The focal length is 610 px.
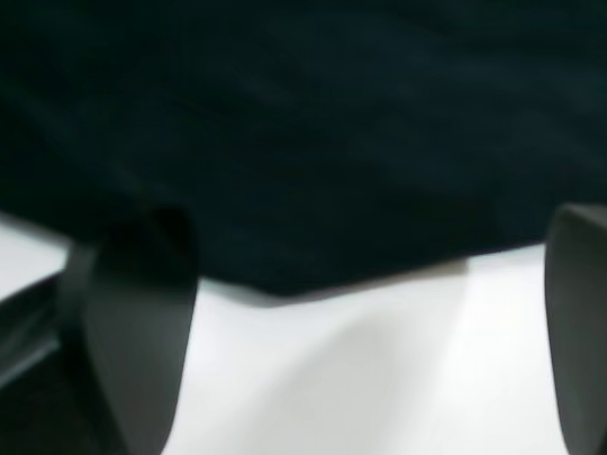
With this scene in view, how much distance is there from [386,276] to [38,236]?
0.076 meters

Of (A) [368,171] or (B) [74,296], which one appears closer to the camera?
(B) [74,296]

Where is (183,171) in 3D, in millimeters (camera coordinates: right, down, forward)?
(-26, -12, 143)

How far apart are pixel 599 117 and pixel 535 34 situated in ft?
0.087

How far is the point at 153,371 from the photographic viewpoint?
0.093 metres

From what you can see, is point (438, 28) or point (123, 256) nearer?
point (123, 256)

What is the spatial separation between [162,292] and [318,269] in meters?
0.051

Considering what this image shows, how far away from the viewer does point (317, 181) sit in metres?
0.144

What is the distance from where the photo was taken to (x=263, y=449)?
141mm

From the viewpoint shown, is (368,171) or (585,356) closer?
(585,356)

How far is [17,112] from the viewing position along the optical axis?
0.460 ft

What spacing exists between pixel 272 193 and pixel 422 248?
0.037 m

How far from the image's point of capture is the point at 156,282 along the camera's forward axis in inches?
3.84

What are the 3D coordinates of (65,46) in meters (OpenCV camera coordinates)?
(-0.049, -0.038, 0.141)

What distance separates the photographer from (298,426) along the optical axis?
142mm

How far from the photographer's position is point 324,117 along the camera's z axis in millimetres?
143

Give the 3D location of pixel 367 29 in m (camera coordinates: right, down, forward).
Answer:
(0.015, -0.045, 0.145)

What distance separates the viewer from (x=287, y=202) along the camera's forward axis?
0.144m

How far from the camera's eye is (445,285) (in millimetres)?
144

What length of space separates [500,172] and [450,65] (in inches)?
1.11
